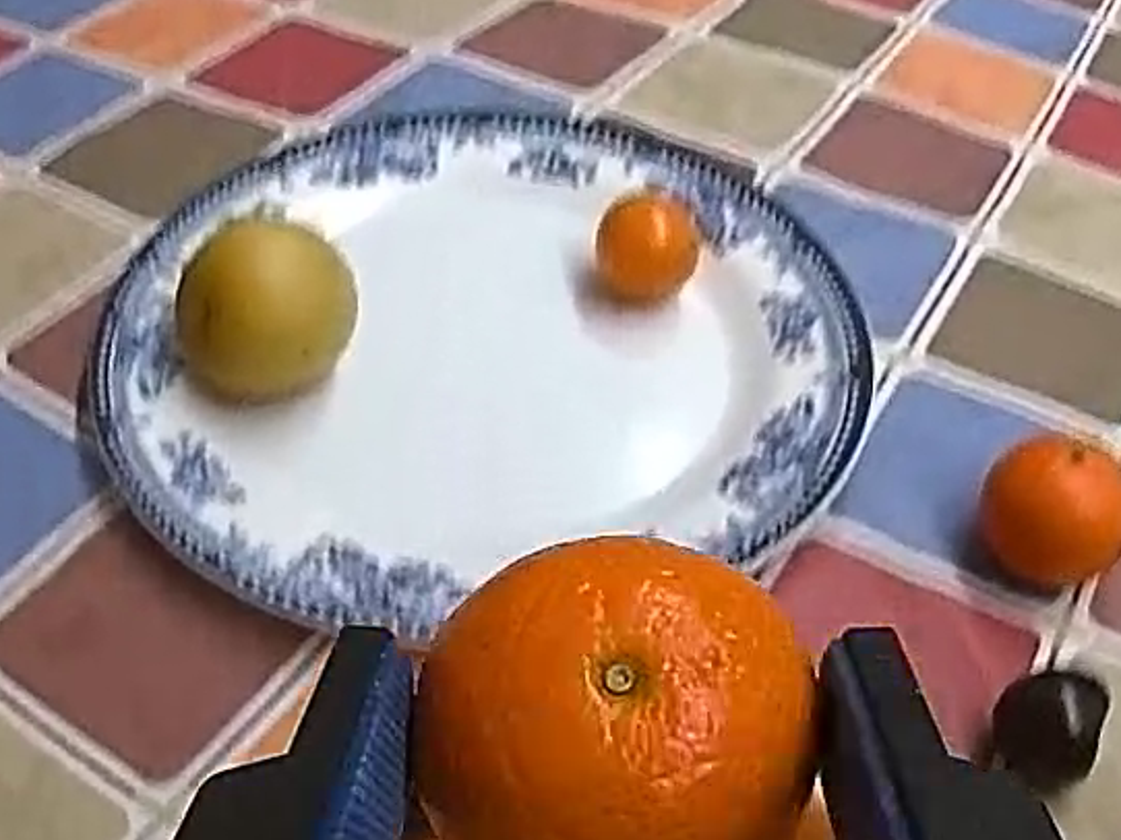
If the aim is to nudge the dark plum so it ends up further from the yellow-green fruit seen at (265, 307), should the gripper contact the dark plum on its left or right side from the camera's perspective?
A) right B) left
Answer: B
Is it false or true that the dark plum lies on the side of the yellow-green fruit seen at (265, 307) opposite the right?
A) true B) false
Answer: B
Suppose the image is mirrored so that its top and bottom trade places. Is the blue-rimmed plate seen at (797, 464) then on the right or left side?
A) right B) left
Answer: A
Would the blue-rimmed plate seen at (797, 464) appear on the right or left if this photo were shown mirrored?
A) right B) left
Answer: B
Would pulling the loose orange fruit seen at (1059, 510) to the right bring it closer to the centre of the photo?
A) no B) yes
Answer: A
